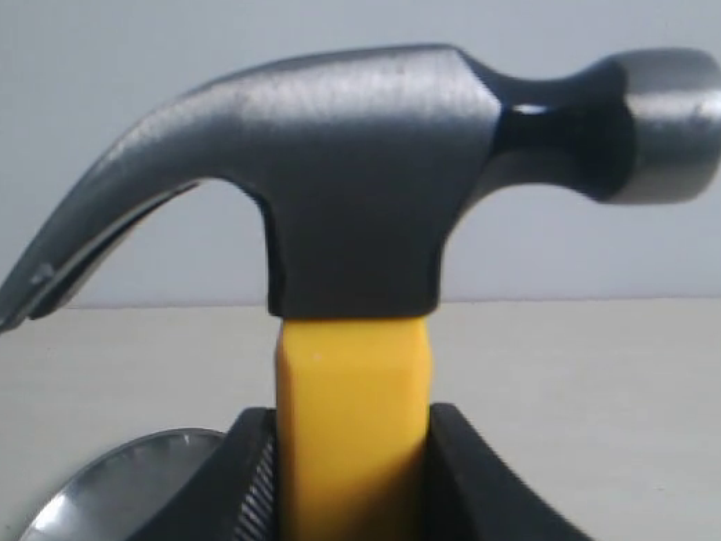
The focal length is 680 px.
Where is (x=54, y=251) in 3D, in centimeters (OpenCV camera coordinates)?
(-4.4, -0.3, 9.6)

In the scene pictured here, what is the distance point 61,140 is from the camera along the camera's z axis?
551 mm

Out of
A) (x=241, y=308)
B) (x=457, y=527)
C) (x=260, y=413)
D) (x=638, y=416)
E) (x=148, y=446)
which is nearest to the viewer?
(x=457, y=527)

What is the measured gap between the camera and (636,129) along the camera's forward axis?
93 millimetres

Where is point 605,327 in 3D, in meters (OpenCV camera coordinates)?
(0.182, 0.043, 0.514)

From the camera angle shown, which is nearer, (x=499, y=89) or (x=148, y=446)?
(x=499, y=89)

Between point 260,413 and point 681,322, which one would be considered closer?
point 260,413

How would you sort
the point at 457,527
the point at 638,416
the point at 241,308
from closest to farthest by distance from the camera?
the point at 457,527 → the point at 638,416 → the point at 241,308

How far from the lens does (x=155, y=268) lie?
2.075ft

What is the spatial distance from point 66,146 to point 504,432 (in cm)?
40.9

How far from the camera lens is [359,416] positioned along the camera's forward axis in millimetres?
100

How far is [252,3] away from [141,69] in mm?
107

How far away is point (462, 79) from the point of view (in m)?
0.09

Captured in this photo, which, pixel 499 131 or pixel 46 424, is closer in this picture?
pixel 499 131

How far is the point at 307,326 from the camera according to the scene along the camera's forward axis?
10.0 cm

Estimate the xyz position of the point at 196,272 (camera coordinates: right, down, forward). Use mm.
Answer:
(-151, 2, 624)

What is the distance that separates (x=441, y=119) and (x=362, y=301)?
28 mm

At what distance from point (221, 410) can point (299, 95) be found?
1.601ft

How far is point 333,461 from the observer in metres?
0.10

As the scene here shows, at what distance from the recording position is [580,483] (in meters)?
0.42

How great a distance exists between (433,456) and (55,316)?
2.263ft

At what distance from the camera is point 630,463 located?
1.398 feet

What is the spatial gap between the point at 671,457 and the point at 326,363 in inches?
15.37
